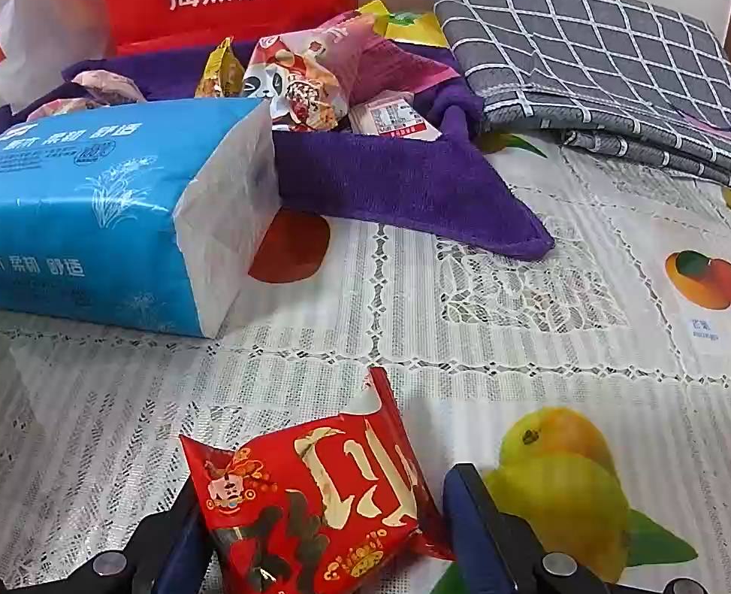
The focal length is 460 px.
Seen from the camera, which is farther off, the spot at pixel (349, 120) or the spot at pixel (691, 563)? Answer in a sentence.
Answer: Of the spot at pixel (349, 120) and the spot at pixel (691, 563), the camera is farther from the spot at pixel (349, 120).
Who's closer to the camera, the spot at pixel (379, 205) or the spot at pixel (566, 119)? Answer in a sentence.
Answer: Comparing how far the spot at pixel (379, 205) and the spot at pixel (566, 119) are from the camera, the nearer is the spot at pixel (379, 205).
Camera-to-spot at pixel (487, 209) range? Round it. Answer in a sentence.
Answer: The spot at pixel (487, 209) appears at a camera distance of 7 inches.
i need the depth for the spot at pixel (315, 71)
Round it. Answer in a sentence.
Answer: Along the camera's viewing axis, the spot at pixel (315, 71) is 8 inches out.
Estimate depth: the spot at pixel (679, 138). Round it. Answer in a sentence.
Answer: The distance from the camera to the spot at pixel (679, 138) is 11 inches.
